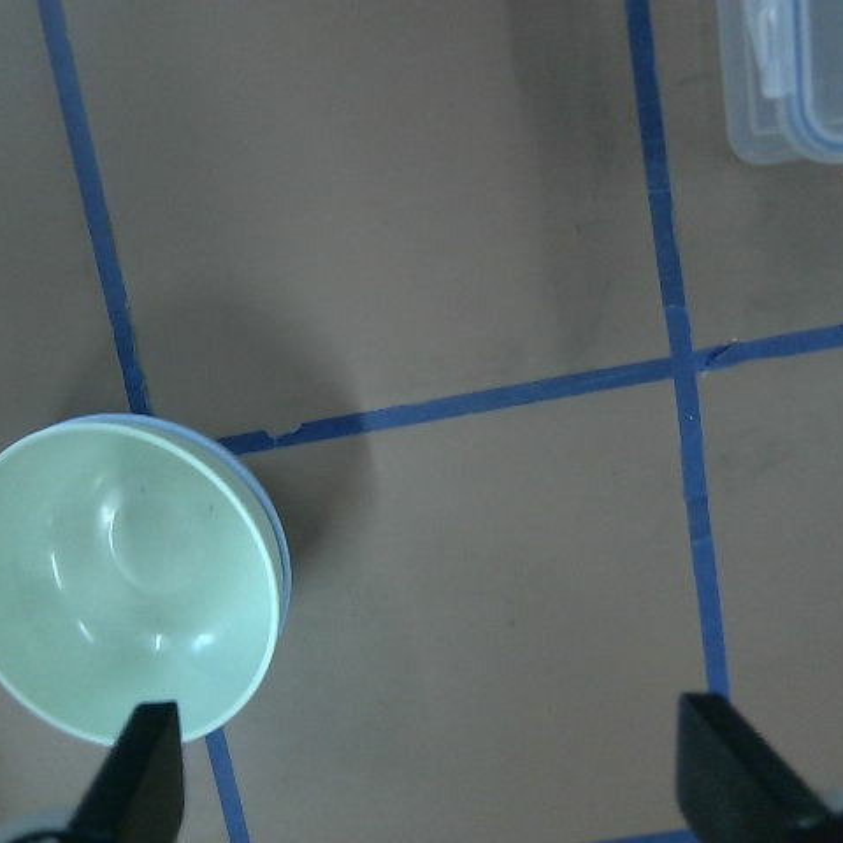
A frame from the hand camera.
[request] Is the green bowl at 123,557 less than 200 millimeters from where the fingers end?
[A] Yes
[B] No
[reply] B
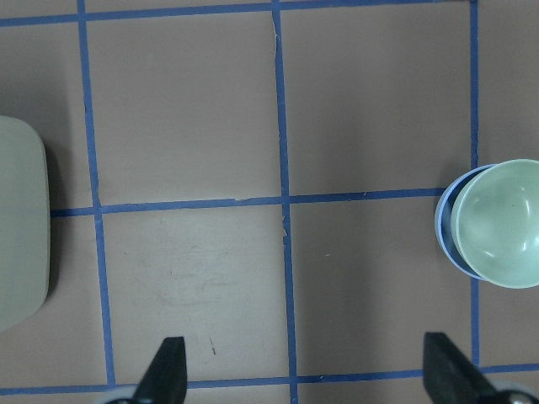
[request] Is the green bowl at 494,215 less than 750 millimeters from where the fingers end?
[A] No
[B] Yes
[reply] B
